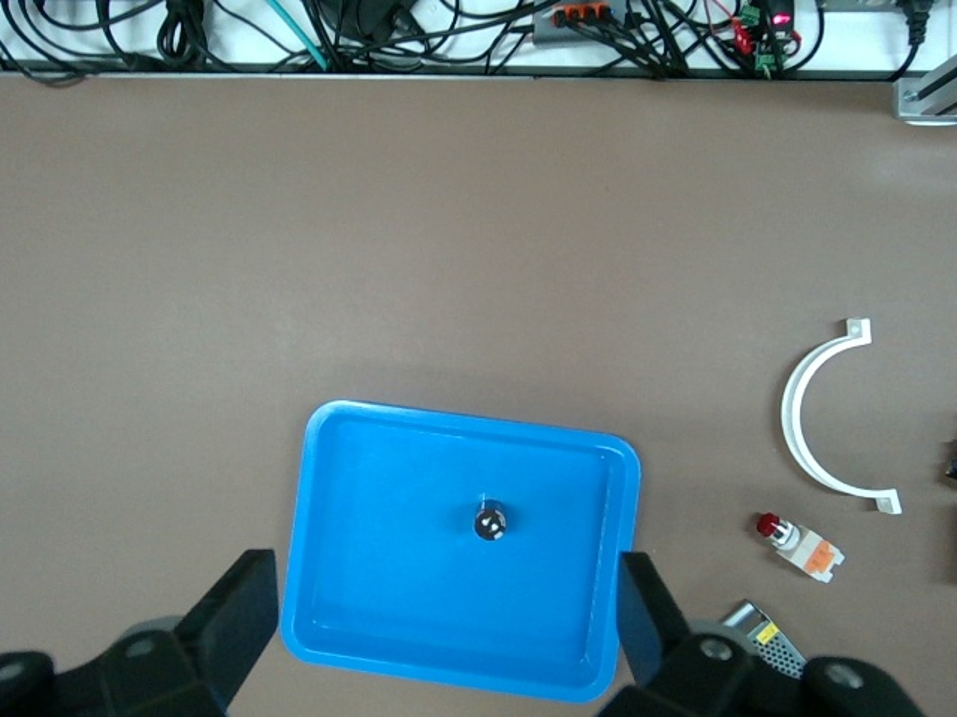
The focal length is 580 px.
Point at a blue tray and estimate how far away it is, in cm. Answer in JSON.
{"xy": [359, 598], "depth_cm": 59.8}
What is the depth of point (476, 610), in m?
0.596
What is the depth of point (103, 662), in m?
0.101
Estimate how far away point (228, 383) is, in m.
0.609
